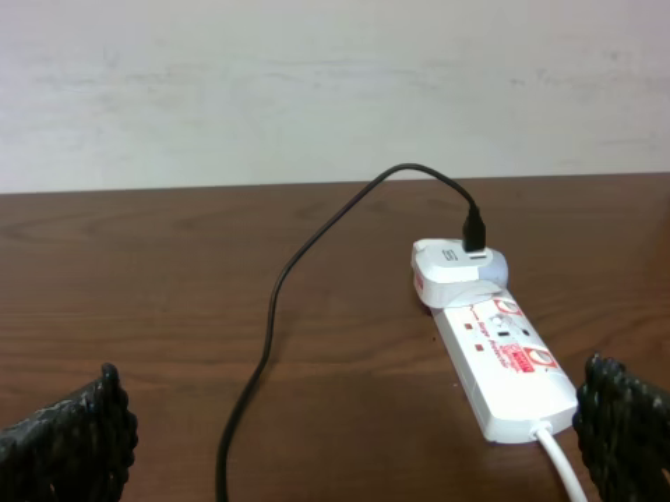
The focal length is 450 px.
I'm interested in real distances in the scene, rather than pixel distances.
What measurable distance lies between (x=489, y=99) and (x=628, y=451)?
57.3cm

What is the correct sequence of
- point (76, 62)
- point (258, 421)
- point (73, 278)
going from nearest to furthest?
point (258, 421), point (73, 278), point (76, 62)

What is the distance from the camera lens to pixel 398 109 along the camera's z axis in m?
0.580

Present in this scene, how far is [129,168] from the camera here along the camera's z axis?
1.947 feet

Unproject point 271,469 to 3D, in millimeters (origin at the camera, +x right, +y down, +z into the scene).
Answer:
(-37, 128, 266)

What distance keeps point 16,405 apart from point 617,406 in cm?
35.9

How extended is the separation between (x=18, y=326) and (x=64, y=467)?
37.4cm

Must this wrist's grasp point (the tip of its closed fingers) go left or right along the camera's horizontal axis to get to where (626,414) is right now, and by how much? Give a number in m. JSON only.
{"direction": "right", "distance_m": 0.051}

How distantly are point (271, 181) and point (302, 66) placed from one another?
156 mm

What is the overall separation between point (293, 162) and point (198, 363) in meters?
0.338

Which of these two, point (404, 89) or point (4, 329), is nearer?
point (4, 329)

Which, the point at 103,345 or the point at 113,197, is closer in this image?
the point at 103,345

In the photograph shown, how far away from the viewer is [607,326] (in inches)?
14.62

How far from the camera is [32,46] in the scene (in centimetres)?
51.2

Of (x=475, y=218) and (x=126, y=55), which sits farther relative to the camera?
(x=126, y=55)

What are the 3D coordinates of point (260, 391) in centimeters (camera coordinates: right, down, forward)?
(-5.2, 9.8, 31.6)

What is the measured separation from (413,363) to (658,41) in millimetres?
543

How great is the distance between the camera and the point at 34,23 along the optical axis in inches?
19.71

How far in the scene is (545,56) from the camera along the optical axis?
1.834 feet

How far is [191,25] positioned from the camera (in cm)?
51.4

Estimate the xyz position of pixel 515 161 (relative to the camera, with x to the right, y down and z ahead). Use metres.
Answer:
(0.255, -0.127, 0.630)

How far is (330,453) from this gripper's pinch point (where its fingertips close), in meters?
0.200

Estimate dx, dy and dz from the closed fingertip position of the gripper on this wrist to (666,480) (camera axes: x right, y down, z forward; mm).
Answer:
(54, 4, -20)

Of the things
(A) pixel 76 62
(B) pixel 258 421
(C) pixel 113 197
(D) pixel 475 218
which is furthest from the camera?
(C) pixel 113 197

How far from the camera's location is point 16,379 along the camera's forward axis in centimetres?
32.8

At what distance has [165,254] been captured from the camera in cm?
47.2

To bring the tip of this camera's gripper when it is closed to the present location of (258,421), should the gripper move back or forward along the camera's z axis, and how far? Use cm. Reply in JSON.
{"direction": "forward", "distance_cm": 20.0}
